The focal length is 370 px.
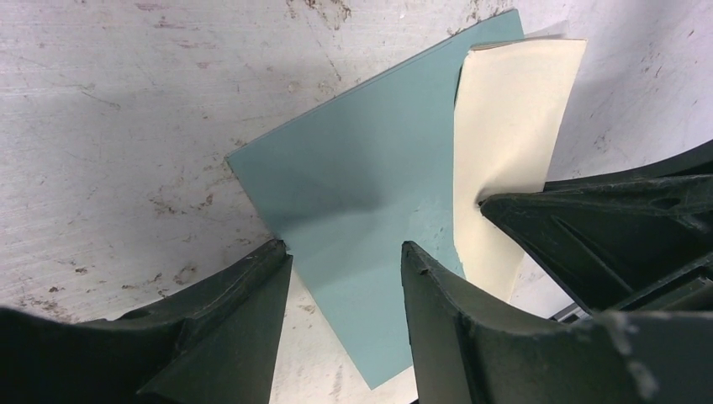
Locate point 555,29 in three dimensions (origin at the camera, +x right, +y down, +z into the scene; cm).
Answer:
(9.3, -8.2, 16.7)

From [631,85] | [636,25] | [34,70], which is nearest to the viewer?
[34,70]

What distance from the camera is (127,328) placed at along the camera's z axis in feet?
0.155

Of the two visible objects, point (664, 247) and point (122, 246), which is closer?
point (122, 246)

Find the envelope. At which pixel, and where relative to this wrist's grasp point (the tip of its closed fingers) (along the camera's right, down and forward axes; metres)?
(352, 151), offset (0.004, -0.039, -0.005)

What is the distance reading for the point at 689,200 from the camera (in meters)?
0.147

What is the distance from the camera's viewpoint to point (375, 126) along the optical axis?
0.470 feet

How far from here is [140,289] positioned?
0.129 metres

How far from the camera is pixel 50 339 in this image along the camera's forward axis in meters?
0.039

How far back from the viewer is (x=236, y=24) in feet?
0.323

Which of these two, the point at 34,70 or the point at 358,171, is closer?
the point at 34,70

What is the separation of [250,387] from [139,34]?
0.311ft

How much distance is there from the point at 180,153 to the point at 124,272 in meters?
0.047

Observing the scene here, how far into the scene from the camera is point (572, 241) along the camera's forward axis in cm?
18.2

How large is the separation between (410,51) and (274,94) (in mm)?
54

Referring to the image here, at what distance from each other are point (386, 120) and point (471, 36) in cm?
4.7

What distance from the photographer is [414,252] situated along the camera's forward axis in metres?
0.123

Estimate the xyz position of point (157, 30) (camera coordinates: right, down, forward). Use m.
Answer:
(-0.049, -0.044, 0.090)
